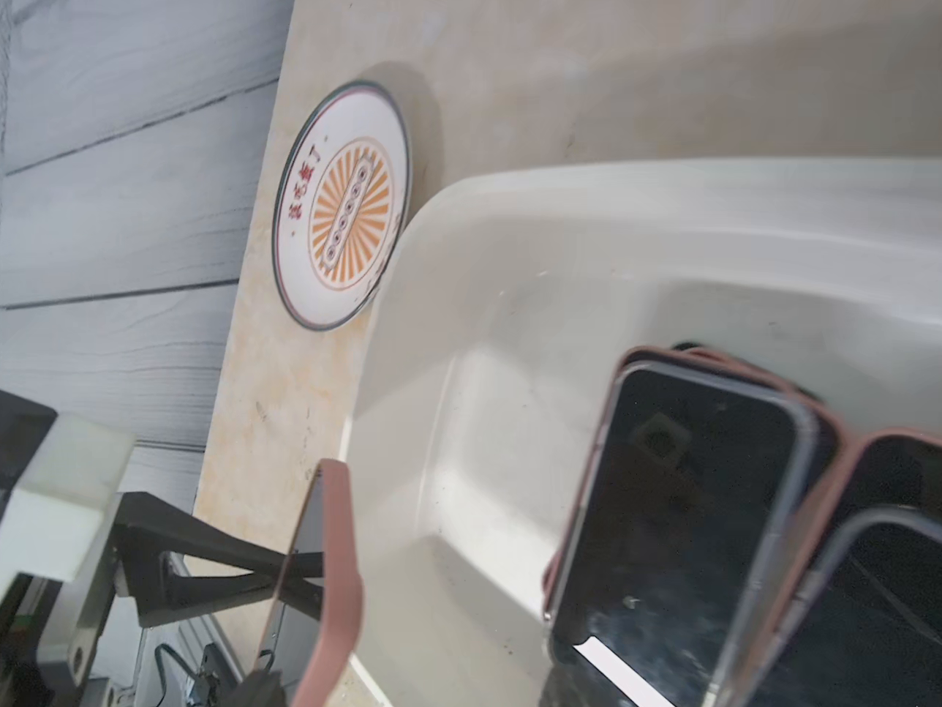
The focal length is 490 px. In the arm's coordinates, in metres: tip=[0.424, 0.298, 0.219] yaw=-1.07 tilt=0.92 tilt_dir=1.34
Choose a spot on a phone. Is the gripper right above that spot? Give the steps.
Phone: at (703, 449)
Going straight down, the gripper lands at: (684, 551)
Error right in the image ≈ 0.010 m
Error up in the image ≈ 0.040 m
Image right, in the arm's axes = (cos(yaw), sin(yaw)) = (cos(-1.07), sin(-1.07)) = (0.480, -0.877)
Image up, in the arm's axes = (-sin(yaw), cos(yaw)) = (0.877, 0.480)
Move = error right × image right + error up × image up = 0.010 × (0.480, -0.877) + 0.040 × (0.877, 0.480) = (0.040, 0.010) m
New position = tip + move = (0.424, 0.298) + (0.040, 0.010) = (0.464, 0.308) m
Length of the move = √(0.040² + 0.010²) = 0.041 m
Lined up (within 0.02 m)? 0.041 ≥ 0.02, so no
